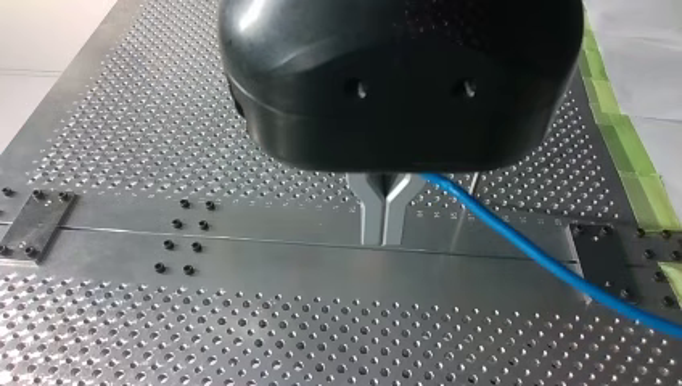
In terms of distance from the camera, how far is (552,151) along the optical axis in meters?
0.650

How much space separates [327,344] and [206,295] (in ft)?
0.441

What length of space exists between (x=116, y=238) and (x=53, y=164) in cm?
16.0

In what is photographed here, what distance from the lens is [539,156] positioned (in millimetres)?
643

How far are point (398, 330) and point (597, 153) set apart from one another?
0.382 metres

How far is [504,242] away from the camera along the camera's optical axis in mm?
551

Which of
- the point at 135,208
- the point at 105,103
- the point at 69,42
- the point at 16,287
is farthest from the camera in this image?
the point at 69,42

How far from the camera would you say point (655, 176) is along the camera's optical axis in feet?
2.051

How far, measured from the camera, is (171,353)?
0.458m

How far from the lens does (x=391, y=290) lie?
50.7cm

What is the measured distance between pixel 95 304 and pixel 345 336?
252mm

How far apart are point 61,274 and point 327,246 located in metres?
0.277

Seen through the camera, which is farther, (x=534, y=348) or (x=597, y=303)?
(x=597, y=303)

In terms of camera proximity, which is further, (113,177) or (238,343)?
(113,177)

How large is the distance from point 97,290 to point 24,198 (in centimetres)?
17.5

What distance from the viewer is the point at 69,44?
31.80 inches

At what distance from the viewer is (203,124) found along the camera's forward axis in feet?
2.201

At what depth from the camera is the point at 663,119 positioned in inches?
27.61

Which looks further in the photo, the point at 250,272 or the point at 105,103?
the point at 105,103

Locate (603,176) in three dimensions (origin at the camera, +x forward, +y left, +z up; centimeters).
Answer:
(62.3, -32.7, 4.1)

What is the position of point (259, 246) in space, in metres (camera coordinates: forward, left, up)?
(0.539, 0.096, -0.043)

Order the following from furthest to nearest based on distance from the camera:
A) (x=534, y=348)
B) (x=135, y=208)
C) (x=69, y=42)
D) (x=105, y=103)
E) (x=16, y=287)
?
1. (x=69, y=42)
2. (x=105, y=103)
3. (x=135, y=208)
4. (x=16, y=287)
5. (x=534, y=348)

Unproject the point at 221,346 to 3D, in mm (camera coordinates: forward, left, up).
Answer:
(462, 118, -131)
